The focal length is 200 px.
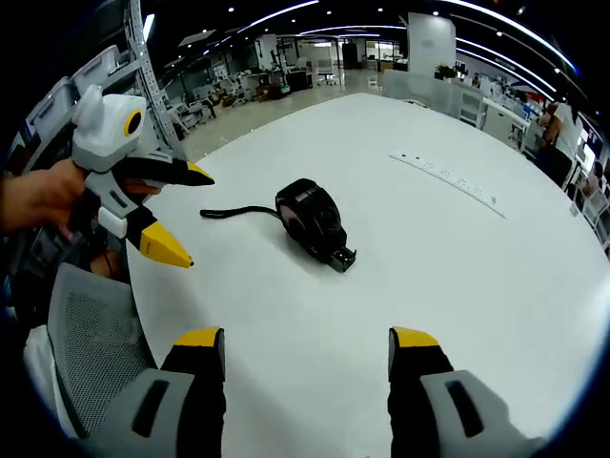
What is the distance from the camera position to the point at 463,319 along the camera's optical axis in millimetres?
175

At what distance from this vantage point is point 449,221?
0.881 feet

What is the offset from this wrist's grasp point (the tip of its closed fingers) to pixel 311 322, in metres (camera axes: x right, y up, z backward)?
(-0.001, -0.034, -0.081)

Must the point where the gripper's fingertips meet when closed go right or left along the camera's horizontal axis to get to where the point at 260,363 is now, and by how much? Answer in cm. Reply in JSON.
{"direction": "left", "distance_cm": 5.5}

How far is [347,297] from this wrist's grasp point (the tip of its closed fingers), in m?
0.104

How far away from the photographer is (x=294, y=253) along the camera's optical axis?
268 millimetres

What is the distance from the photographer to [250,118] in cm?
302.5

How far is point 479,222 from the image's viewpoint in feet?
0.848

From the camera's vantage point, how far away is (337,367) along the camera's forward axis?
0.172m

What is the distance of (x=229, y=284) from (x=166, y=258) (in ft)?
0.403

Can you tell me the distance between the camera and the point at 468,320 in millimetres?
173

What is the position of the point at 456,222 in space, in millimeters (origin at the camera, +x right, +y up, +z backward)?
(240, 21, -266)

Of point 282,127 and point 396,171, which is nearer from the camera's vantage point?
point 396,171

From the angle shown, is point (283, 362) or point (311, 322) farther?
point (311, 322)

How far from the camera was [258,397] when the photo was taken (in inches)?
6.15

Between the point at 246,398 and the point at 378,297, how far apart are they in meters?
0.188

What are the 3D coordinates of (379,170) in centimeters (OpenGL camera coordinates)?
(14.1, 12.9, -36.7)

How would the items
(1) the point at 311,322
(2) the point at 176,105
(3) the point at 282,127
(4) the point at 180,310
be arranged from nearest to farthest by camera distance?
(1) the point at 311,322, (4) the point at 180,310, (3) the point at 282,127, (2) the point at 176,105

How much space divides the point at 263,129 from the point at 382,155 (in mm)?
400

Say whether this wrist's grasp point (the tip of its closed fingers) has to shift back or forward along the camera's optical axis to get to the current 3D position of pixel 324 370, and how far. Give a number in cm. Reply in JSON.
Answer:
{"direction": "forward", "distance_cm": 4.6}

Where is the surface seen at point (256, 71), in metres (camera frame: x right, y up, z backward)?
(-1.324, 4.210, -3.781)

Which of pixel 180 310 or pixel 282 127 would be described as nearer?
pixel 180 310

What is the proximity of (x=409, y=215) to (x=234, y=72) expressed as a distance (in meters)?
5.785

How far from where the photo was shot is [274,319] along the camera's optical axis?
21.3 centimetres

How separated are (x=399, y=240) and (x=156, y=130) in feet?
4.211

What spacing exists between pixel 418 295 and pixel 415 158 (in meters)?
0.322

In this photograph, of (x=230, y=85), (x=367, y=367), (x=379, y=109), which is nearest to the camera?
(x=367, y=367)
